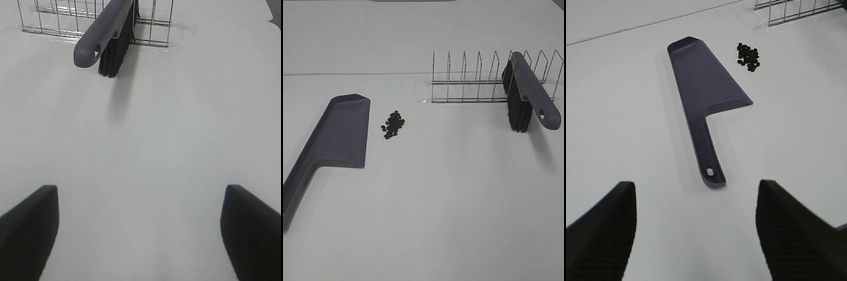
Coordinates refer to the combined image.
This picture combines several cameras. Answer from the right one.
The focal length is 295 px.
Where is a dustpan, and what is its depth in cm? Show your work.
Pixel: (702, 95)
Edge pixels: (686, 117), (751, 99)
Span in the image = √((751 - 686)² + (117 - 99)²) = 67 px
Actual span ≈ 11.6 cm
Distance from the camera = focal length · actual span / span in the image = 295 · 11.6 / 67 = 51.1 cm
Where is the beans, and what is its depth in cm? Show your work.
Pixel: (748, 56)
Edge pixels: (737, 57), (758, 56)
Span in the image = √((758 - 737)² + (57 - 56)²) = 21 px
Actual span ≈ 4.1 cm
Distance from the camera = focal length · actual span / span in the image = 295 · 4.1 / 21 = 57.6 cm
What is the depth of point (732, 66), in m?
0.580
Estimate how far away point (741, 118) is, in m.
0.487
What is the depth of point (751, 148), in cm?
44.5
